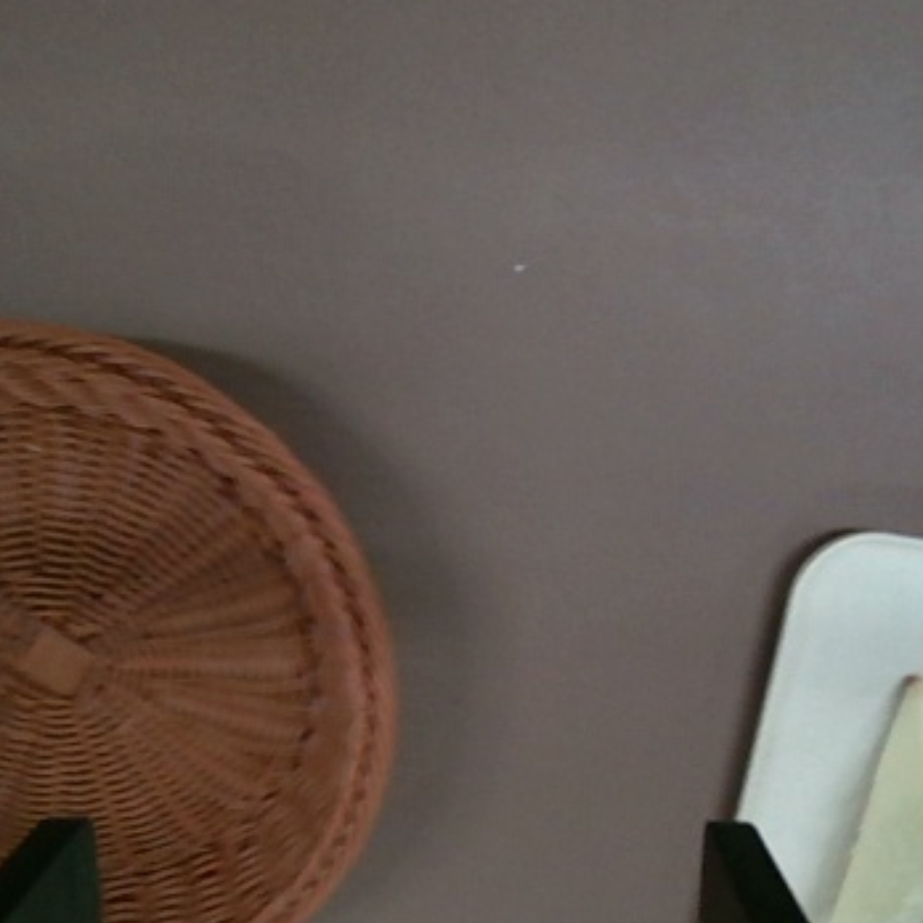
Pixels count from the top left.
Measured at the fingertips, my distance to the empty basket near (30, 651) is 333 mm.
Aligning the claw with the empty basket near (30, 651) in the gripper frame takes 182 mm to the left and 58 mm down.
